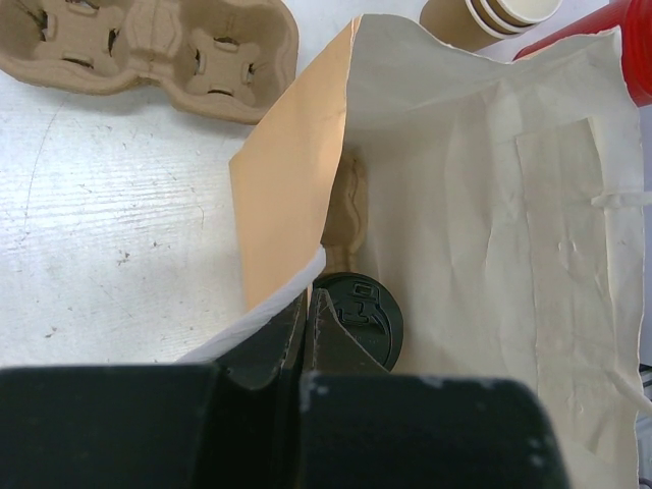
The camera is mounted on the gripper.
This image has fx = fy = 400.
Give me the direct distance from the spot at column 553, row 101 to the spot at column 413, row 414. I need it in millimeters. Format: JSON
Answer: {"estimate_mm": 191}
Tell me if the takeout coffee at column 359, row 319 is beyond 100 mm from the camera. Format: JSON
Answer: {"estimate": true}
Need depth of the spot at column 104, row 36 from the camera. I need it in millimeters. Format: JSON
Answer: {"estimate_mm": 303}
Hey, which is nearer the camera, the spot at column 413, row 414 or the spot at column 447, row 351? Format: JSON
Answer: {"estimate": "spot at column 413, row 414"}
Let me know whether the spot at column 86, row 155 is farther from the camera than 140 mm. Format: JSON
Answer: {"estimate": true}
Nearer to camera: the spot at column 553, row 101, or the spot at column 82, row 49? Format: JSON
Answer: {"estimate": "spot at column 553, row 101"}
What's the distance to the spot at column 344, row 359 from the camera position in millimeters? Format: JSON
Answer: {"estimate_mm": 81}
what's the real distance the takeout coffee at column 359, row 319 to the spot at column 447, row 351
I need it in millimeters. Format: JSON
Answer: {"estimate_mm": 64}
